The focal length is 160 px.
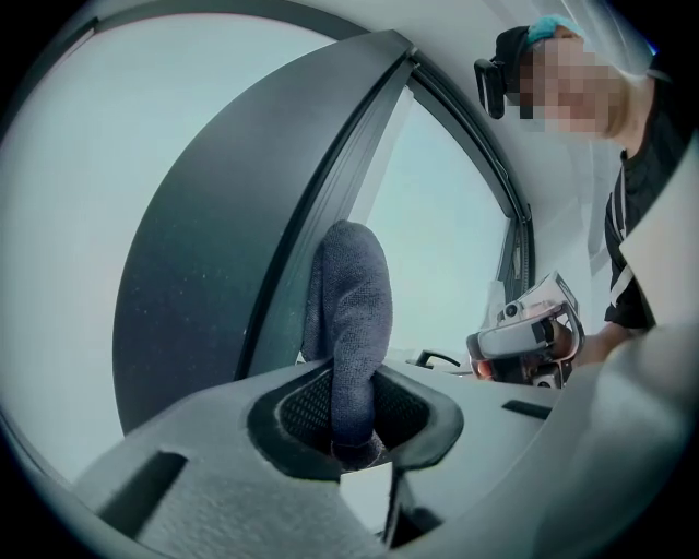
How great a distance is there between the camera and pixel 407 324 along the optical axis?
1.331 ft

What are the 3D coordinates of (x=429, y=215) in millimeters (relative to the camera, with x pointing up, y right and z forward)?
(165, 209, 391)

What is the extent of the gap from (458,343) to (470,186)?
1.875 feet

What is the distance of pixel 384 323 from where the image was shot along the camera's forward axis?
8.6 centimetres

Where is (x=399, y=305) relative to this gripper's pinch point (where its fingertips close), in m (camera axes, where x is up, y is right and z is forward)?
(-0.010, 0.111, 0.274)

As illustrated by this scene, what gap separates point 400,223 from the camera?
0.357 meters

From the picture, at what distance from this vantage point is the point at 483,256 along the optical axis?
0.531 meters

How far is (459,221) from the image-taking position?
445 mm

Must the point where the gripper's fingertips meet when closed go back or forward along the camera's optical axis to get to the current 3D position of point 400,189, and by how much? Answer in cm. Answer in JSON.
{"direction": "forward", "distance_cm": 23.6}

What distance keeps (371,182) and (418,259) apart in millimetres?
212

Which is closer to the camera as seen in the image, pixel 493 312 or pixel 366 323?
pixel 366 323

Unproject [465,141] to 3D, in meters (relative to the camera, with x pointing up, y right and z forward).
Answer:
(0.468, 0.395, 0.393)

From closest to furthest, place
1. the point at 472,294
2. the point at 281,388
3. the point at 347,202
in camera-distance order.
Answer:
the point at 281,388 < the point at 347,202 < the point at 472,294

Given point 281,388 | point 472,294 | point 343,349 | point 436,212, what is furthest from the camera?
point 472,294

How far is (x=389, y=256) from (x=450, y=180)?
33.8cm

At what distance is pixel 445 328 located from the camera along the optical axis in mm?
476

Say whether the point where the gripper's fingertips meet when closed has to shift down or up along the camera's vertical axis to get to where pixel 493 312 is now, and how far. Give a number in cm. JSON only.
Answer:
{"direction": "down", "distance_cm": 8.8}

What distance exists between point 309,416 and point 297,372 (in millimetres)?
23

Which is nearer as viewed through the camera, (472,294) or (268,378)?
(268,378)

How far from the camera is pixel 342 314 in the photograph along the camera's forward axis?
9.0 cm

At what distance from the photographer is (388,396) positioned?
7.1cm

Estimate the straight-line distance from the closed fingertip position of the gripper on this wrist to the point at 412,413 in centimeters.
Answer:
5.7

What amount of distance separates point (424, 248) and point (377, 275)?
1.171ft

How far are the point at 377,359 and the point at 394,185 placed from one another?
375 mm

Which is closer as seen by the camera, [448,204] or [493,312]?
[448,204]

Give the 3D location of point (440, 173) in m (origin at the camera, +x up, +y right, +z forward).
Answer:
(0.307, 0.264, 0.395)

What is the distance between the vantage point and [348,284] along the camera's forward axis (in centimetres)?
9.6
